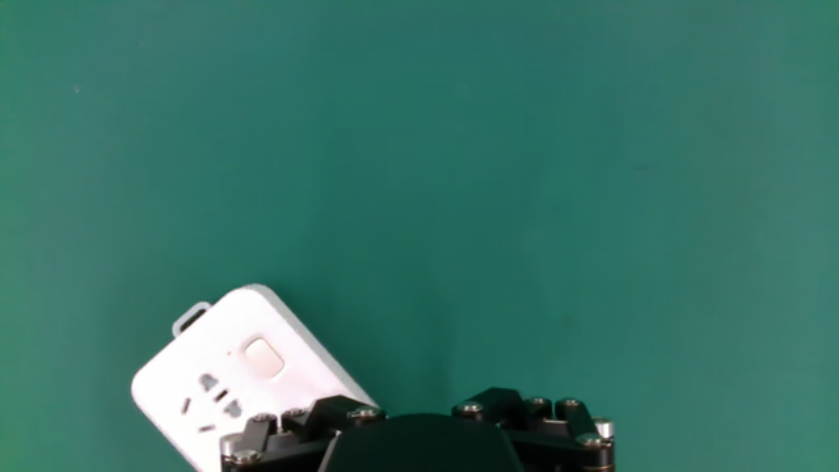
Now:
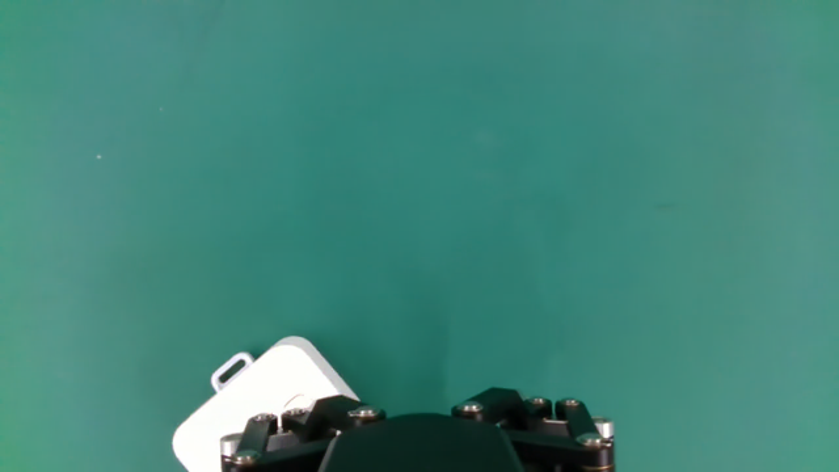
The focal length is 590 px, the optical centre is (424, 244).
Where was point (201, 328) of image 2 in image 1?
[163, 277]
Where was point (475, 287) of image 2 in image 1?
[436, 243]
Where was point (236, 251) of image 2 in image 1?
[201, 201]
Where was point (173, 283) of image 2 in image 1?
[137, 232]
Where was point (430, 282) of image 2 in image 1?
[393, 237]
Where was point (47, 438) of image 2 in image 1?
[5, 384]
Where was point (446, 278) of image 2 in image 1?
[408, 233]
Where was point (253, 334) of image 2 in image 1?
[216, 285]
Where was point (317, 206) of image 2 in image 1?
[283, 159]
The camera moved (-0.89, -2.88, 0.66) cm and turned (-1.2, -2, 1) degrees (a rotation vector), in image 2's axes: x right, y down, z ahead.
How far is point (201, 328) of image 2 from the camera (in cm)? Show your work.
Match in image 1: (163, 277)
Lens distortion: small
With the camera's turn undone = (163, 277) rotated by (1.2, 2, -1) degrees = (188, 269)
Disparity in y = 269 - 328 = -59 px
Pixels from centre = 269 - 244 = 25 px
Depth = (focal length * move down - pixels from centre * move ahead) / disparity = (590 * (-2.88) - 25 * 0.66) / (-59) = (-1699.2 - 16.5) / (-59) = -1715.7 / (-59) = 29.1 cm
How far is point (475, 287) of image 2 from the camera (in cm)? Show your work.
Match in image 1: (436, 243)
Lens distortion: small
With the camera's turn undone = (436, 243) rotated by (1.2, 2, -1) degrees = (457, 230)
Disparity in y = 230 - 287 = -57 px
Pixels from centre = 230 - 244 = -14 px
Depth = (focal length * move down - pixels from centre * move ahead) / disparity = (590 * (-2.88) - (-14) * 0.66) / (-57) = (-1699.2 - (-9.24)) / (-57) = -1689.96 / (-57) = 29.6 cm
